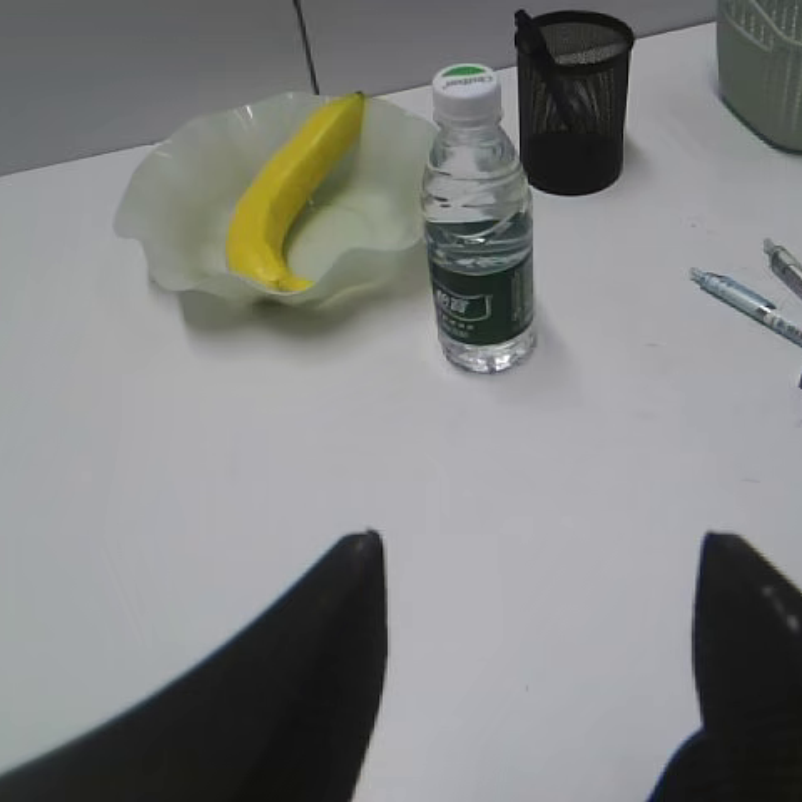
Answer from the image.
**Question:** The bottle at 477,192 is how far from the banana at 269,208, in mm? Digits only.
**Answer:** 205

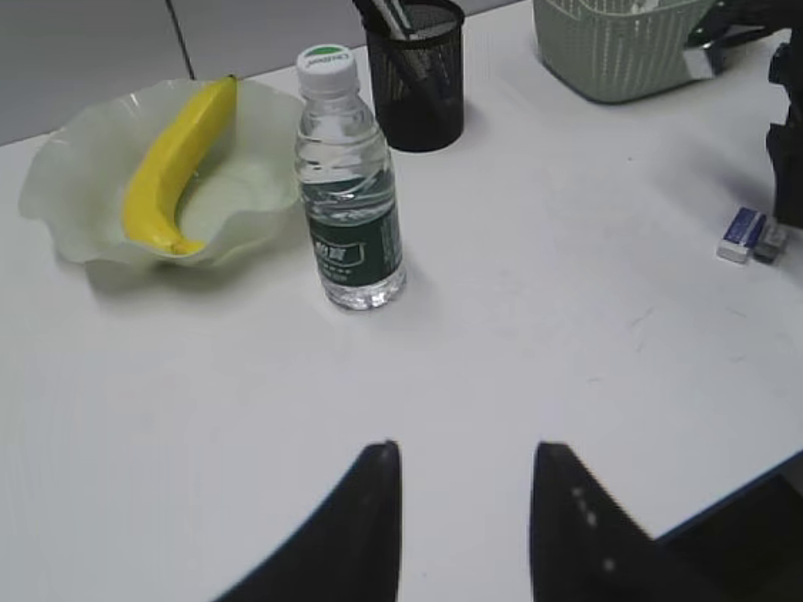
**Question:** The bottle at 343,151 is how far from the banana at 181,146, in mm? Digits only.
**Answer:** 214

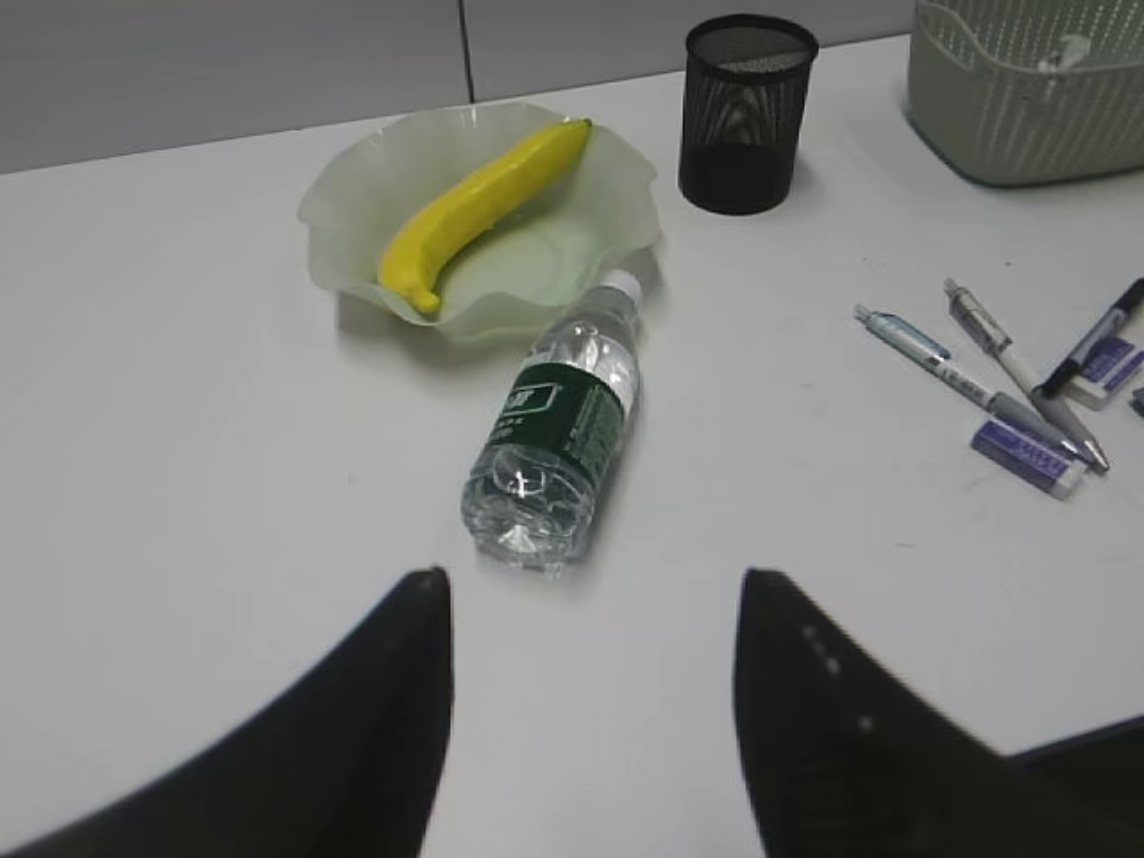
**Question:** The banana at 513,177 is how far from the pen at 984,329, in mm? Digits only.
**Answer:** 294

